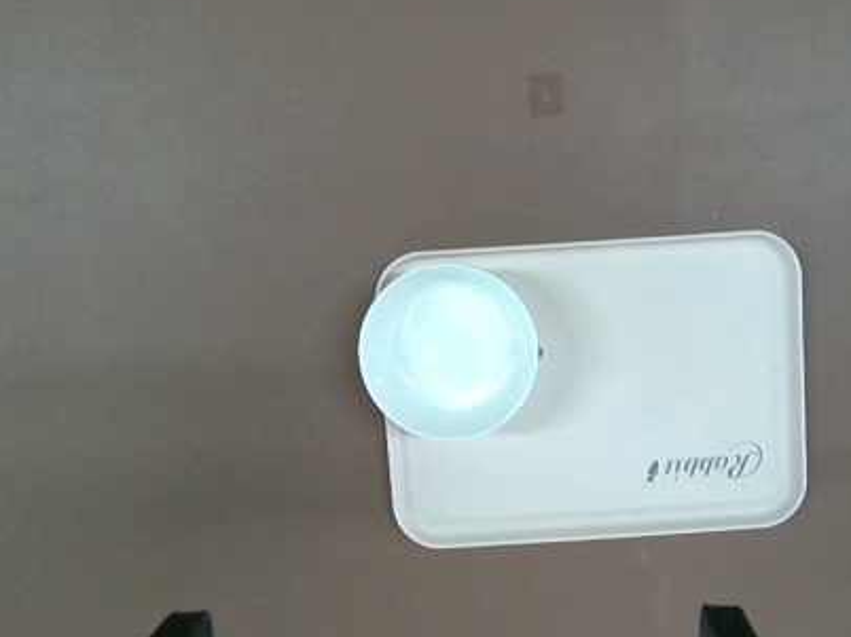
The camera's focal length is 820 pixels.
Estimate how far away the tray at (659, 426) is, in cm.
60.9
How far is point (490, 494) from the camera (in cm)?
61.0
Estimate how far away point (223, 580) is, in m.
0.617
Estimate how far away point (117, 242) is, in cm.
59.1
